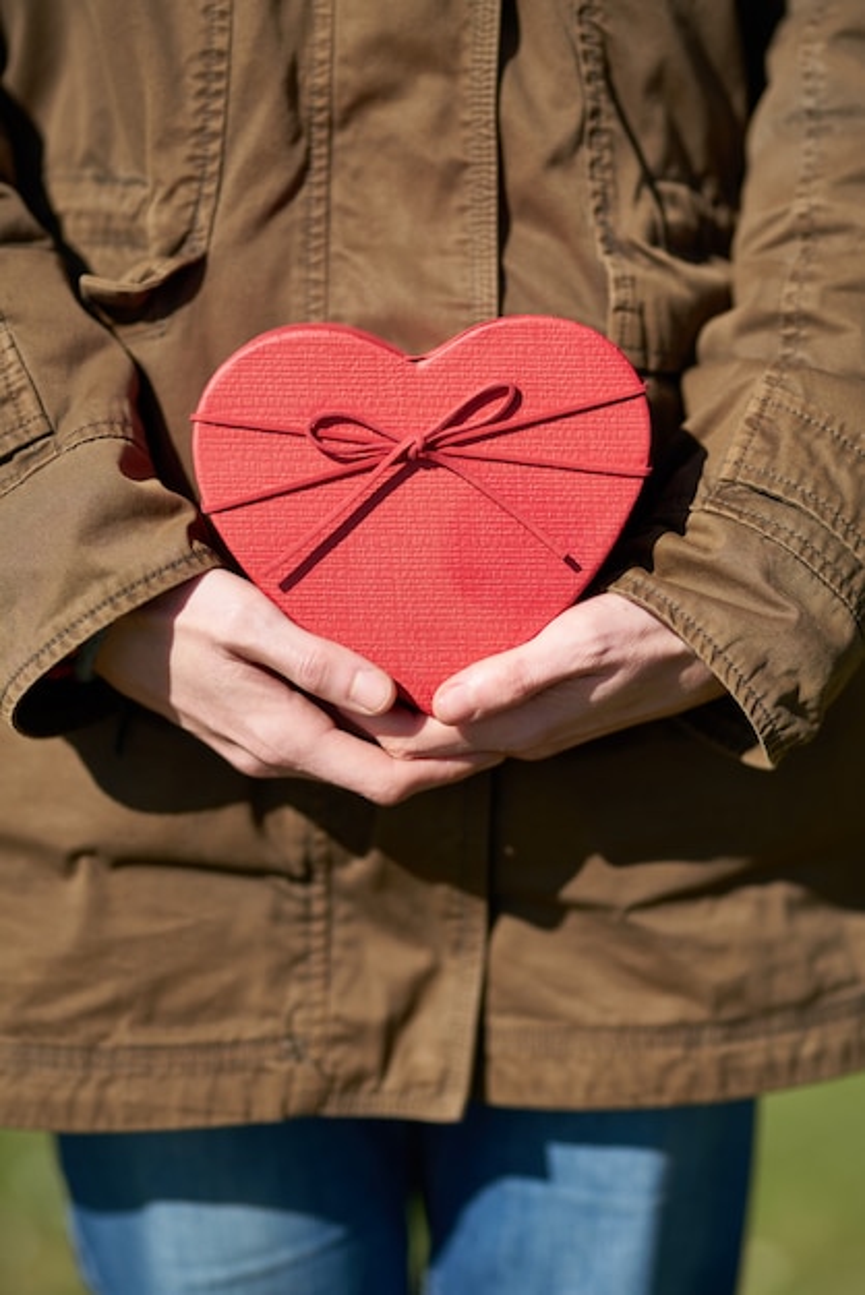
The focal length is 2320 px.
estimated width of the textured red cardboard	0.165 meters
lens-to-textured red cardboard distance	0.865 meters
